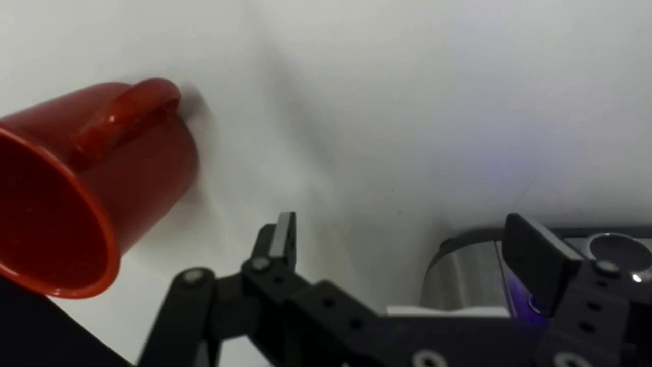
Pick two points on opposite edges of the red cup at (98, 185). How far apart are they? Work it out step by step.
Real size ~ 10.4 cm
Endpoints: (98, 84), (98, 293)
Apparent size = 293 - 84 = 209 px
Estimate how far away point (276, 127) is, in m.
0.200
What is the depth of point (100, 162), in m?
0.155
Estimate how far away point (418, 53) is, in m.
0.166
